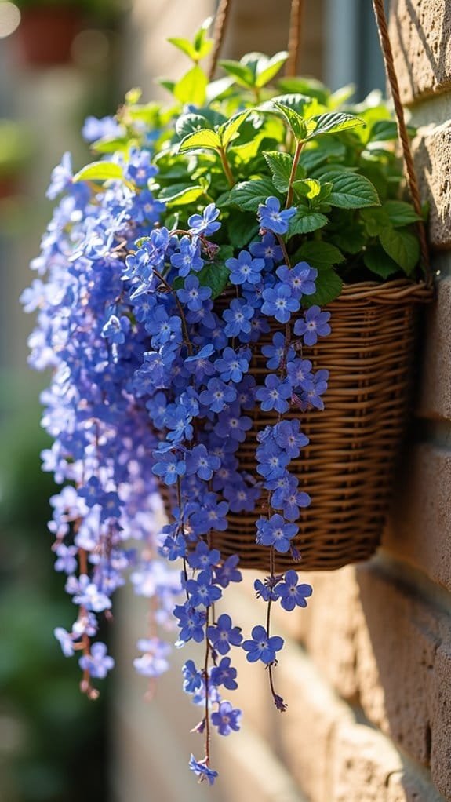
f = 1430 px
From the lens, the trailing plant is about 97.9cm away.
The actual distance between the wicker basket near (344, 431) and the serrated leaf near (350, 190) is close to 16.9cm.
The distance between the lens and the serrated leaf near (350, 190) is 96.8cm.
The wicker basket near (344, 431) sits 100.8cm from the camera.
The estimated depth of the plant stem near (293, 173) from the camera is 95.0cm.
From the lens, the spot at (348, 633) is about 123.4cm away.
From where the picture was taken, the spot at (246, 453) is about 101.2cm away.
